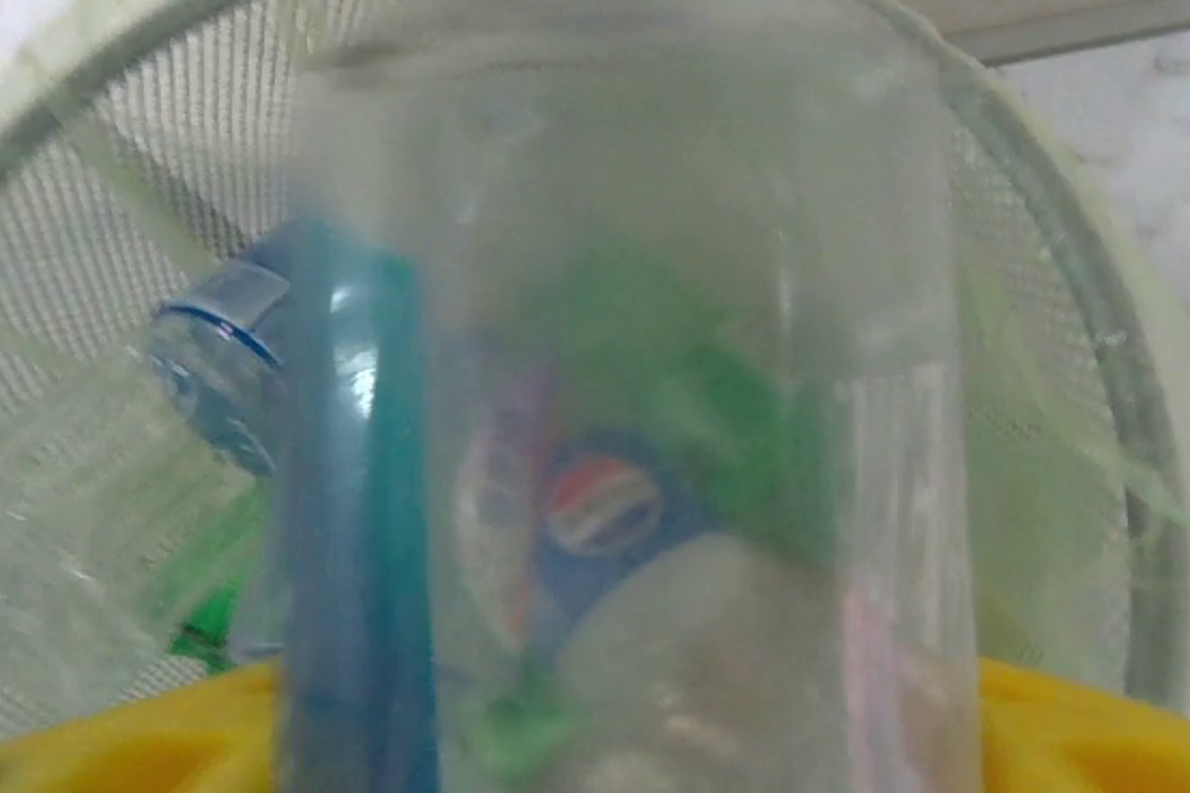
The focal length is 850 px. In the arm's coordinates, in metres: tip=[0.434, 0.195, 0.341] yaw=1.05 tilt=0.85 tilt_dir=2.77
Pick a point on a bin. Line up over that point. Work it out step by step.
Bin: at (84, 205)
Where the gripper would land: (769, 714)
Error right in the picture ≈ -0.150 m
Error up in the picture ≈ 0.112 m
Picture right, in the arm's axes = (cos(yaw), sin(yaw)) = (cos(1.05), sin(1.05)) = (0.498, 0.867)
Picture up, in the arm's axes = (-sin(yaw), cos(yaw)) = (-0.867, 0.498)
Move = error right · picture right + error up · picture up = -0.150 · (0.498, 0.867) + 0.112 · (-0.867, 0.498) = (-0.172, -0.074) m
Goal = tip + move = (0.434, 0.195) + (-0.172, -0.074) = (0.262, 0.121) m
Distance to move = √((-0.172)² + (-0.074)²) = 0.187 m
Lined up before the move (within 0.02 m)? 0.187 ≥ 0.02, so no
